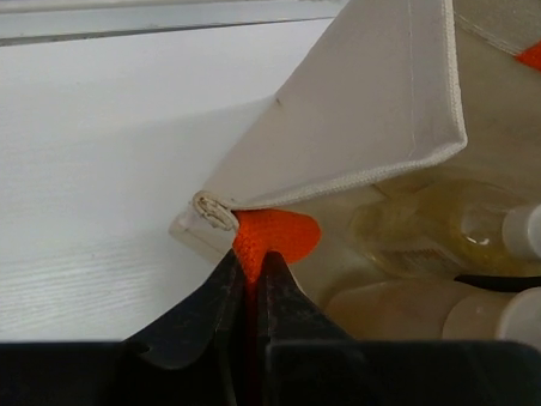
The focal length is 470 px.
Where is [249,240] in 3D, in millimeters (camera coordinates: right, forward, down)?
(-6, 125, 10)

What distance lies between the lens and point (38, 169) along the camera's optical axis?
343 mm

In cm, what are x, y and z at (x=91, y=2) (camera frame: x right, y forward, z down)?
(-14.2, 37.1, -15.8)

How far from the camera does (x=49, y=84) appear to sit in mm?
353

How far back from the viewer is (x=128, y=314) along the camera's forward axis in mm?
343

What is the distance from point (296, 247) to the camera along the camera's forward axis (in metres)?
0.154

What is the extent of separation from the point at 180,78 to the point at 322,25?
13.3 cm

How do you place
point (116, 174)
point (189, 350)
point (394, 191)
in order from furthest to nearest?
point (116, 174) → point (394, 191) → point (189, 350)

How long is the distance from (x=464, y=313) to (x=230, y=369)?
0.179m

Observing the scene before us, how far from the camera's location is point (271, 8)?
0.405 metres

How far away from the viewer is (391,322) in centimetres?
27.8

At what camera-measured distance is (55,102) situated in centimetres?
35.2

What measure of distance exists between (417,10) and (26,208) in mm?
302

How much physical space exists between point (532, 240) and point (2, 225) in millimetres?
336

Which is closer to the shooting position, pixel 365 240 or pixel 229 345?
pixel 229 345

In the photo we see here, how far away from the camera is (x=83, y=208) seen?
346 mm

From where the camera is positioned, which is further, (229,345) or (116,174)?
(116,174)

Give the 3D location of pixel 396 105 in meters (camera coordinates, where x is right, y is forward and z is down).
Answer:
(0.041, 0.151, -0.031)

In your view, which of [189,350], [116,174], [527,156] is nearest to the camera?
[189,350]

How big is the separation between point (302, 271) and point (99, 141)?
183mm

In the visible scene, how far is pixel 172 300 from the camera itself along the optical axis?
0.351m

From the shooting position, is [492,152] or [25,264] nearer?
[492,152]

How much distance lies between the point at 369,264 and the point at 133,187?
0.191 meters
